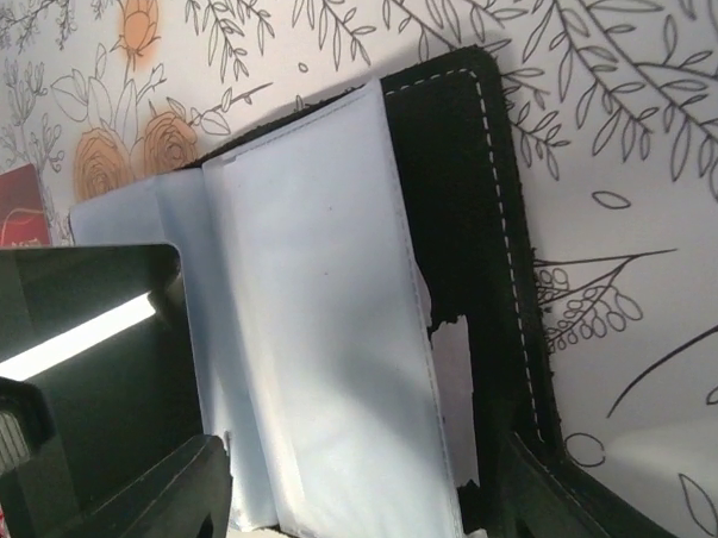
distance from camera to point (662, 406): 8 centimeters.
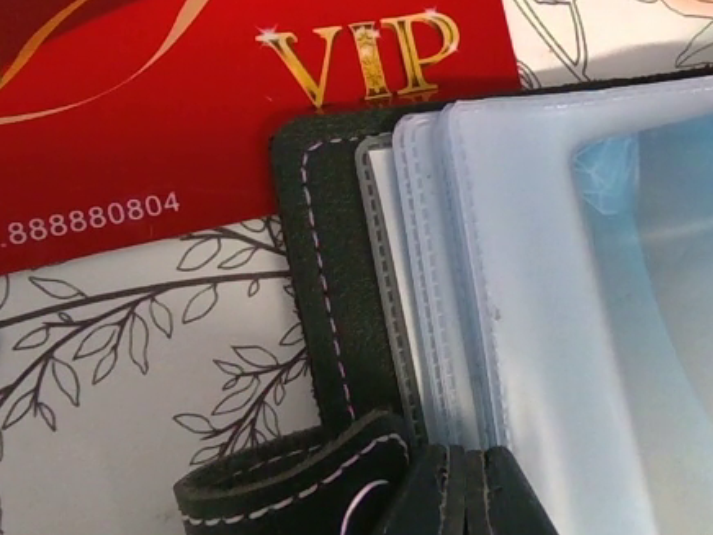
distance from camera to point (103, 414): 9 centimeters.
